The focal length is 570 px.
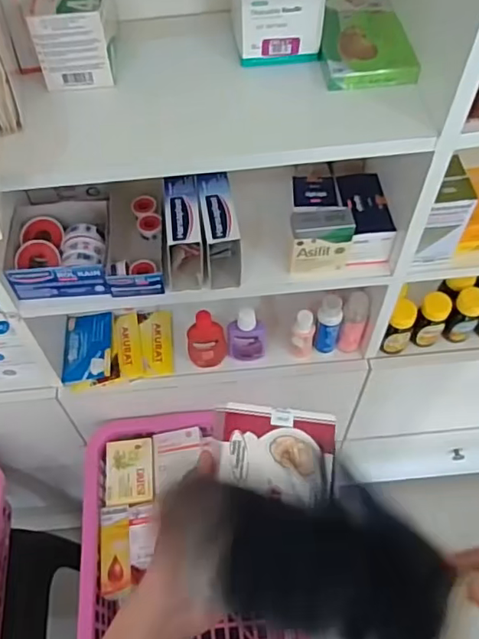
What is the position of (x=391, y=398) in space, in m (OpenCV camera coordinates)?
(0.283, 0.145, 1.090)

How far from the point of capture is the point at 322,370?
0.943 metres

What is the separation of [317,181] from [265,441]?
44.5 centimetres

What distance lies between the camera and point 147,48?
614mm

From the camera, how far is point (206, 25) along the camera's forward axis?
62.7 centimetres

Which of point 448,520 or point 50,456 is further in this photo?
point 448,520

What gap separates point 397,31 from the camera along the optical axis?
23.62 inches

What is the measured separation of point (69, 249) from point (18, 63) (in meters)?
0.212

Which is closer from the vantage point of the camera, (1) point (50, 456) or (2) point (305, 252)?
(2) point (305, 252)

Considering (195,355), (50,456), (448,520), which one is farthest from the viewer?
(448,520)

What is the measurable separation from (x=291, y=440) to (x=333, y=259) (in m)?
0.362

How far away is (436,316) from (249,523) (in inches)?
22.70

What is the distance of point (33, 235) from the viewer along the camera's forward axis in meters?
0.727

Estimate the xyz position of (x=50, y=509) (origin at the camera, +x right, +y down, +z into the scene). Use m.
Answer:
(-0.429, 0.427, 1.289)

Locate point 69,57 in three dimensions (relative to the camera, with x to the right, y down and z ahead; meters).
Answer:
(-0.172, -0.264, 0.554)

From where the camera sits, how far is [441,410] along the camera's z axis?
1108 mm

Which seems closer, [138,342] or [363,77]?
[363,77]

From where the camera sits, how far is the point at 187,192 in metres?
0.677

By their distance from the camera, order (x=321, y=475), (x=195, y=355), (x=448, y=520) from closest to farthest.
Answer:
(x=321, y=475) < (x=195, y=355) < (x=448, y=520)

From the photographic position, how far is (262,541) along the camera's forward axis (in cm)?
37.1

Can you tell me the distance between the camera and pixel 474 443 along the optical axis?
1.249m

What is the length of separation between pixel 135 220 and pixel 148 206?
0.084 ft

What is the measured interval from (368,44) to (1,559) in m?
0.905
